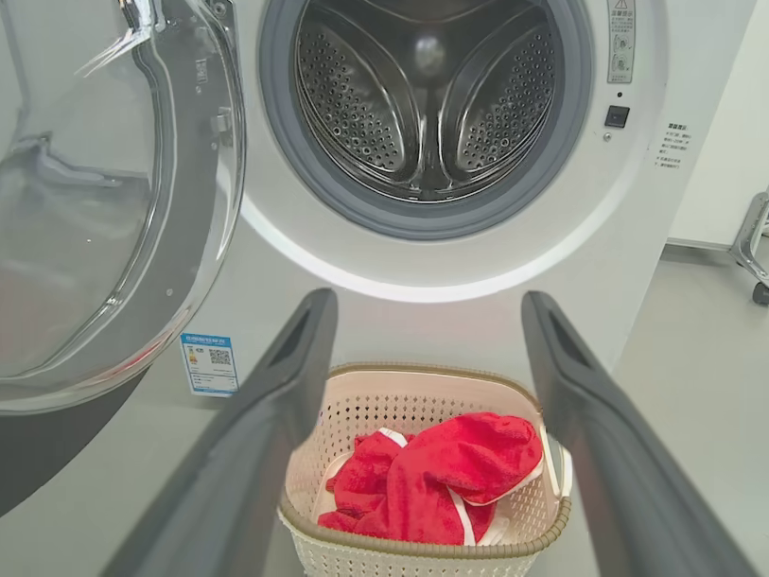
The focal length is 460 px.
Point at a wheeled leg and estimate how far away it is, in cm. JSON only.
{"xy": [766, 289], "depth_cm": 109.7}
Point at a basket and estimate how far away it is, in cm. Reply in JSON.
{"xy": [401, 398], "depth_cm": 58.0}
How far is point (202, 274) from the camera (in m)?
0.312
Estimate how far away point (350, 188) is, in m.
0.511
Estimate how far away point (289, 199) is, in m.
0.508
